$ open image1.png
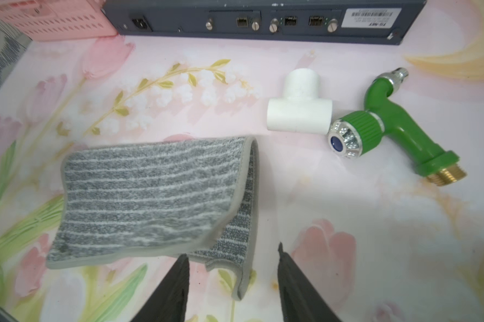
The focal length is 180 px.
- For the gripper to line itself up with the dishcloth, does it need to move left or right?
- Left
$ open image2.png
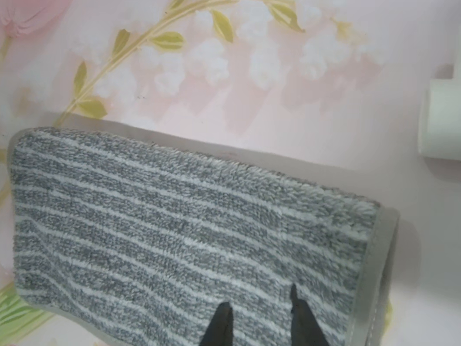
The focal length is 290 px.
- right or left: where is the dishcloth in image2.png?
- Left
